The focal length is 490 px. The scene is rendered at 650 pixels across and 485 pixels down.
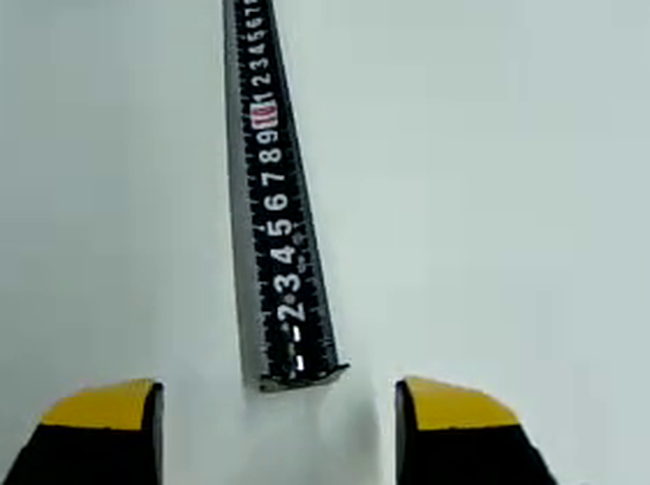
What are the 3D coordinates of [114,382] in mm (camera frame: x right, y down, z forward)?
(-67, 48, 145)

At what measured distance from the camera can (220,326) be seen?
160 mm

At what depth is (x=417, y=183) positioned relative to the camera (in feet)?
0.645

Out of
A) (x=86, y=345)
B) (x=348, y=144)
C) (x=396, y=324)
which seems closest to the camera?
(x=86, y=345)

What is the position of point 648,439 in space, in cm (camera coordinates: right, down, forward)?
(13.3, 8.8, 15.9)

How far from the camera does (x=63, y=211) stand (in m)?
0.168

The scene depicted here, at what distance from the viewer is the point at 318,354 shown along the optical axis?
5.70 inches

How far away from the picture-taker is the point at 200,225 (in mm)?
175

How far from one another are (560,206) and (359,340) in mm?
111

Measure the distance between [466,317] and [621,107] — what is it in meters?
0.172

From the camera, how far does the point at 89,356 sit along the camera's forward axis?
0.147m

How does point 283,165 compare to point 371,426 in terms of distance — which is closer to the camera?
point 371,426

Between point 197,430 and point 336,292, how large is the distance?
6.7 centimetres

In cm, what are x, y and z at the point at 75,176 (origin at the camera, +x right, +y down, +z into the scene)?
(-9.8, -2.3, 17.5)

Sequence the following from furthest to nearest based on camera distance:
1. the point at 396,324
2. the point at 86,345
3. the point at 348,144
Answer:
1. the point at 348,144
2. the point at 396,324
3. the point at 86,345

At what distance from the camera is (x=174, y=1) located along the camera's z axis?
0.227 metres

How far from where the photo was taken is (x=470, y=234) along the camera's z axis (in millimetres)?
189

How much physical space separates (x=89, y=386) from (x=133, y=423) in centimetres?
7.0

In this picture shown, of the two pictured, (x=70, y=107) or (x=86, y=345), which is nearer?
(x=86, y=345)

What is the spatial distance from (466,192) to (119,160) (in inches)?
5.60

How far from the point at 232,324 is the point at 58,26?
180mm

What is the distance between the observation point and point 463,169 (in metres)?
0.203
